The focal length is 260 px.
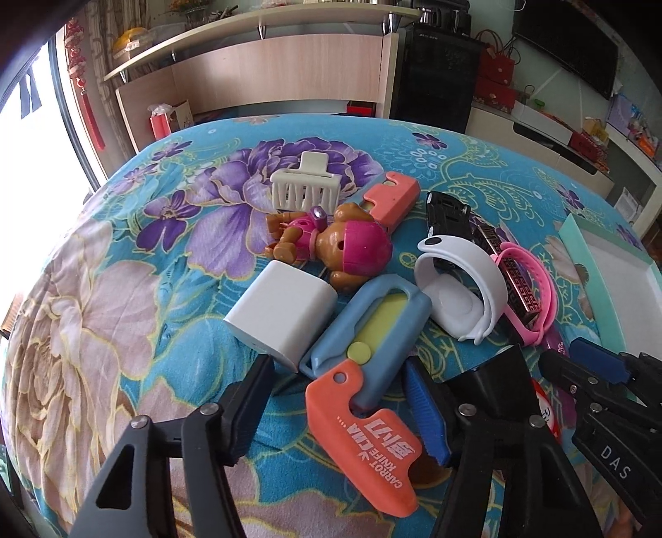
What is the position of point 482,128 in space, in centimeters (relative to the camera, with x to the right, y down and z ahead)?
(73.6, -82.0, 92.1)

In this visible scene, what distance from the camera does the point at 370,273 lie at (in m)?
0.13

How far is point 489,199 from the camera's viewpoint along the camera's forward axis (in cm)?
21.6

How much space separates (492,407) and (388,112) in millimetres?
984

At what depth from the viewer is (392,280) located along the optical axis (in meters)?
0.13

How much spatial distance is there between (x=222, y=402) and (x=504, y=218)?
10.45 inches

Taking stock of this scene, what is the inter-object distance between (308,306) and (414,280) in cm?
7.4

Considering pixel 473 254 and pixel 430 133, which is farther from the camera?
pixel 430 133

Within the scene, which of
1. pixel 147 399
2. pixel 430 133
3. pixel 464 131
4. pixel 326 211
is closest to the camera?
pixel 147 399

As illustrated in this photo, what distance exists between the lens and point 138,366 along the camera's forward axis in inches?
4.45

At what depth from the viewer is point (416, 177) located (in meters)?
0.22

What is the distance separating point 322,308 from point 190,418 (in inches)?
3.01

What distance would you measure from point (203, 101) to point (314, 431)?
1.70 meters

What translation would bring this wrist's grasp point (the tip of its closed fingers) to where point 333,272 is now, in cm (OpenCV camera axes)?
(-0.1, -4.5, 0.5)

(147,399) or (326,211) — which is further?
(326,211)

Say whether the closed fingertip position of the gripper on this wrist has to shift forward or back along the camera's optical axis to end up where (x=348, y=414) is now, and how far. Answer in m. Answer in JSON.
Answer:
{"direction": "back", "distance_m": 0.043}

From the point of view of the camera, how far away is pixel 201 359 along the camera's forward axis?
120 millimetres

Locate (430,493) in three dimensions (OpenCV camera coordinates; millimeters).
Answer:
(44, 95, 85)

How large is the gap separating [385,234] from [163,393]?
15.0cm

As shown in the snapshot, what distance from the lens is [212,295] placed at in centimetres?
14.3

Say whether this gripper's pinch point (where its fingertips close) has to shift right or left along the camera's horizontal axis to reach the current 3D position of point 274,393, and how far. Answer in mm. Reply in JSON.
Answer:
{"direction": "left", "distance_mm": 30}

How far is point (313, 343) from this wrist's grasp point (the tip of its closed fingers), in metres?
0.02

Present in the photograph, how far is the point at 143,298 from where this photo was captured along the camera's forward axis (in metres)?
0.14

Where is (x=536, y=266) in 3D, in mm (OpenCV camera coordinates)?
(131, -16, 127)

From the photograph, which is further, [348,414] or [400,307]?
[400,307]

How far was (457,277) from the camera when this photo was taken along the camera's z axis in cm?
15.9

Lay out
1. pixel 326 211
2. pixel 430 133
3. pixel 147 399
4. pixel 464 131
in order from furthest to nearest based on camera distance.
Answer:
pixel 464 131 → pixel 430 133 → pixel 326 211 → pixel 147 399
